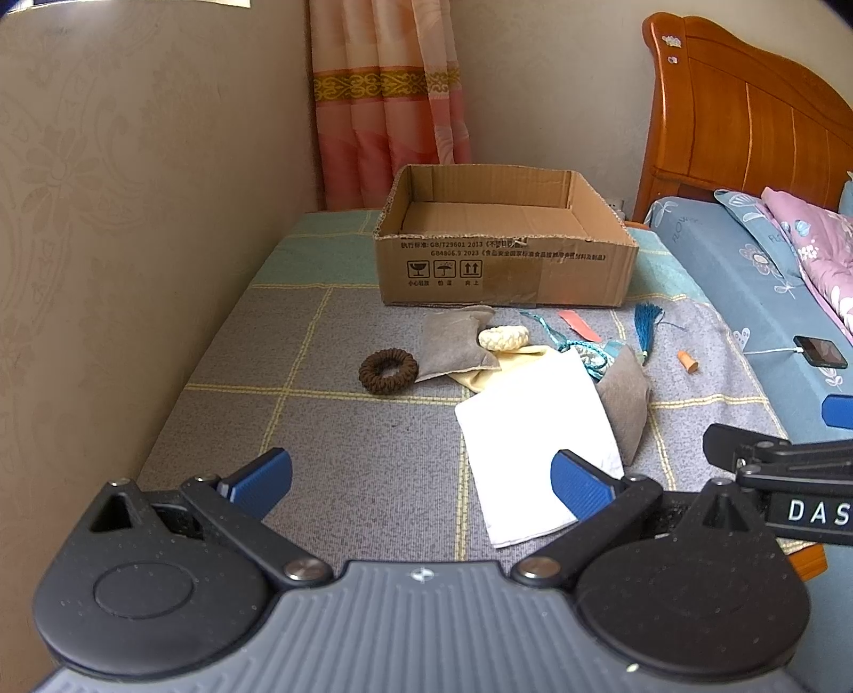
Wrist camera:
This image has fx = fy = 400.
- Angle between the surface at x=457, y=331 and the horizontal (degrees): 21
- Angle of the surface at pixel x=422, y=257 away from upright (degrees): 2
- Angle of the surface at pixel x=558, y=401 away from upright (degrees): 61
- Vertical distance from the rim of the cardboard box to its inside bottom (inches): 2.5
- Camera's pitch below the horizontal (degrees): 42
